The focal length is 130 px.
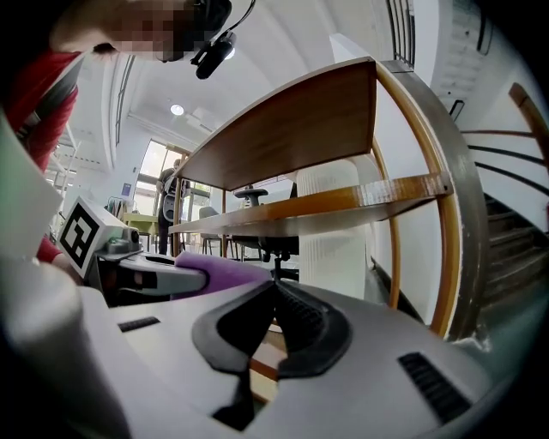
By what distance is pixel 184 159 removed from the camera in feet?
1.419

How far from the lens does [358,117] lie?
0.211m

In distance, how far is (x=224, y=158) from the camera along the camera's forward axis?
1.160ft

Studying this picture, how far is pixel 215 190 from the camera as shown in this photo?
4963 millimetres

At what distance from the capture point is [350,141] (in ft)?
0.968

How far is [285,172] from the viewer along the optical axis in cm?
47.8

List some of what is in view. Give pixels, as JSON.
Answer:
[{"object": "cloth", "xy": [225, 270]}]

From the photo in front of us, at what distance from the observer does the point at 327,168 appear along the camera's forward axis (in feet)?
1.552
